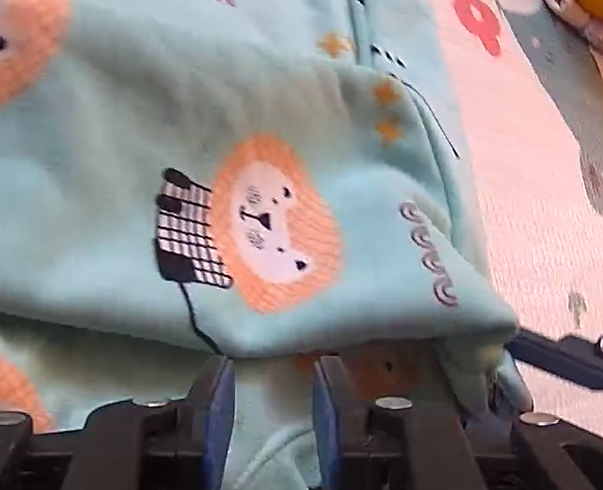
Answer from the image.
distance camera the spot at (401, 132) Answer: Maybe 271 millimetres.
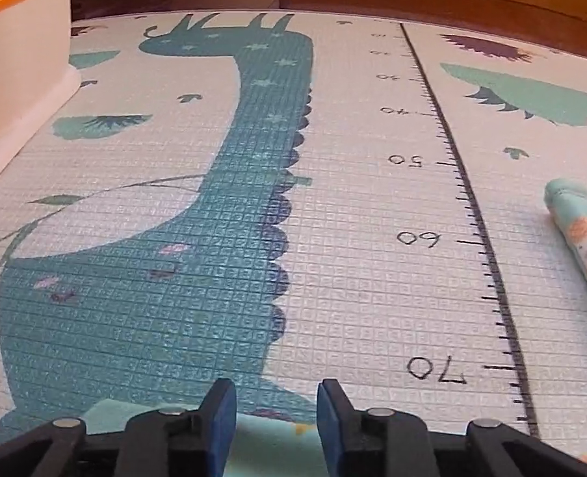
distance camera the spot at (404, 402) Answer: Maybe 211 millimetres.
